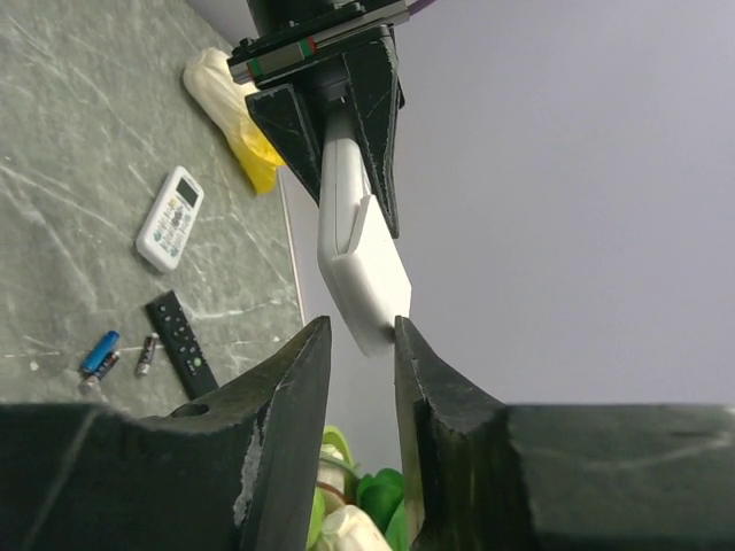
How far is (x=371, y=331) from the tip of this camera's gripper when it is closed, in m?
0.005

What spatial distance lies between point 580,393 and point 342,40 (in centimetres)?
61.1

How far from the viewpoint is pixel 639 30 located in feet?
2.215

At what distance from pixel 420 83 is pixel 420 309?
0.393 m

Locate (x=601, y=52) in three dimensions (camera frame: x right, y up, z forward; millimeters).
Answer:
(348, 341, 690)

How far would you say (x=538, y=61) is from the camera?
72.1 centimetres

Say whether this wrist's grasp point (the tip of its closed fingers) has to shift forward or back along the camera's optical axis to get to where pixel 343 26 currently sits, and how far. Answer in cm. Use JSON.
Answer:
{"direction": "forward", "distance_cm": 3.8}

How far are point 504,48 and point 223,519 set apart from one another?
827 millimetres

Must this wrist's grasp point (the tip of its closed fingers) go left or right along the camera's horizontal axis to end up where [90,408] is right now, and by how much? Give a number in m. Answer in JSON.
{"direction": "left", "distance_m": 0.017}

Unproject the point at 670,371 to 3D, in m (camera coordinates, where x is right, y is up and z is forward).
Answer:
(0.400, -0.134, 0.608)

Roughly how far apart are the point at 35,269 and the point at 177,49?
39.4cm

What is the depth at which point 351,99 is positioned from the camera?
188mm

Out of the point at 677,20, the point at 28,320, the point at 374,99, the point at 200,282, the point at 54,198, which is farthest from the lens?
the point at 677,20

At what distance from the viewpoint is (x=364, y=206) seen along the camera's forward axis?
156 mm

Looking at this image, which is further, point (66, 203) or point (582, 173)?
point (582, 173)

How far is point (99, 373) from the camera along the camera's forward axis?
374 mm

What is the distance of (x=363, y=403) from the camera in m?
0.745

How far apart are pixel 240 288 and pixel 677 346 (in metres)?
0.601

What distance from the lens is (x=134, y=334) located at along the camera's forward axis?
1.406 ft

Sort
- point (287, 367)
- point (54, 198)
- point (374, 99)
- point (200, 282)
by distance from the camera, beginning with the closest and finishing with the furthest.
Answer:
point (287, 367)
point (374, 99)
point (54, 198)
point (200, 282)

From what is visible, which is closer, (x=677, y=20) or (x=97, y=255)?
(x=97, y=255)

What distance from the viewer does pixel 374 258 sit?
15.1 centimetres

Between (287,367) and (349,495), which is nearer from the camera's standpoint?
(287,367)

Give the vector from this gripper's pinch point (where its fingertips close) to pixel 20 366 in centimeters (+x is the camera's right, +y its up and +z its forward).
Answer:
(-25.4, -5.0, 17.5)

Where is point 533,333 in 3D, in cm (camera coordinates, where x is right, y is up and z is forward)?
(23.5, -9.0, 67.2)

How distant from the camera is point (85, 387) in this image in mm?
365

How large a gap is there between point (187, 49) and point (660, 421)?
0.740m
